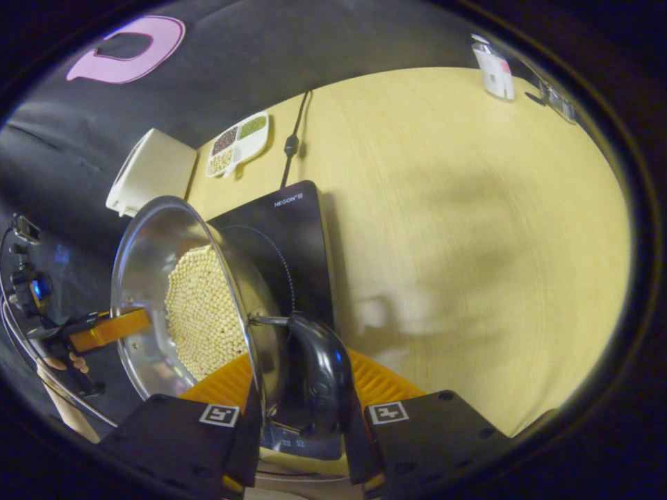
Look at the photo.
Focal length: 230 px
sensor-to-pixel column 202, row 98 distance (millimeters) = 292
which nearer pixel column 314, row 367 or pixel column 171, row 212 = pixel column 314, row 367
pixel column 331, row 167 camera range (millimeters) = 257
pixel column 353, row 207 camera distance (millimeters) = 231
spatial distance pixel column 406, row 102 to pixel column 171, row 212 (millimeters) = 340
pixel column 145, row 214 compared to pixel column 406, row 102, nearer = pixel column 145, row 214
